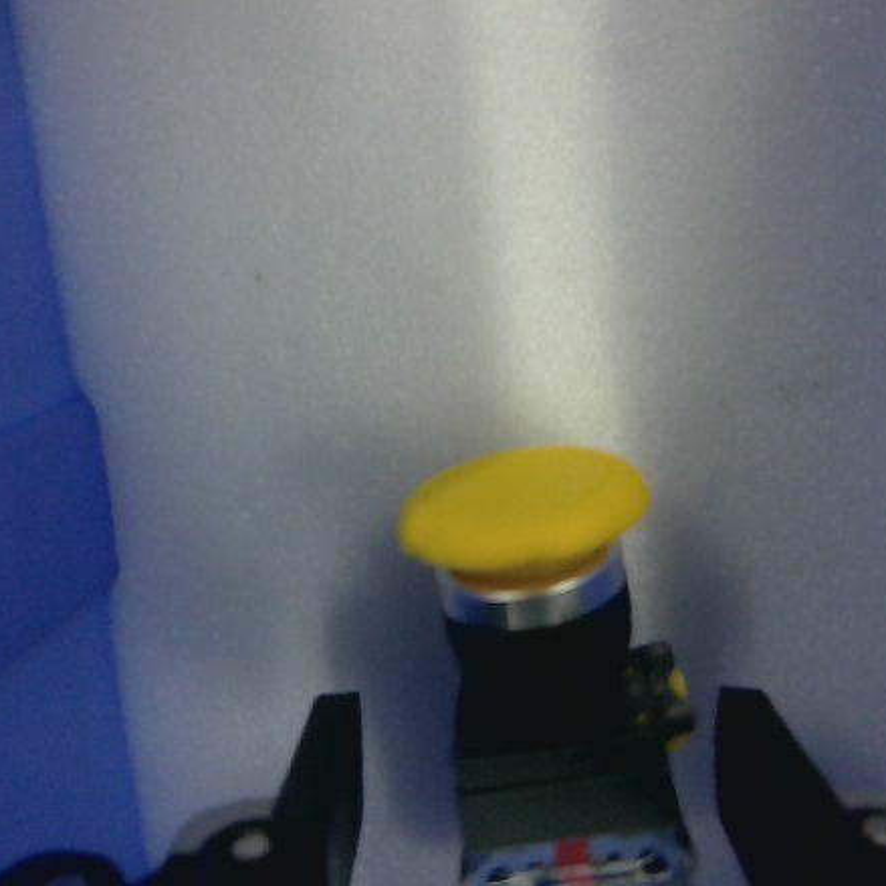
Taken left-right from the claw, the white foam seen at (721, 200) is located 3.0 centimetres right.
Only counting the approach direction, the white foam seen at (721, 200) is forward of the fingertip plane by 0.7 centimetres.
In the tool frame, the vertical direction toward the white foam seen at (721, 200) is up.
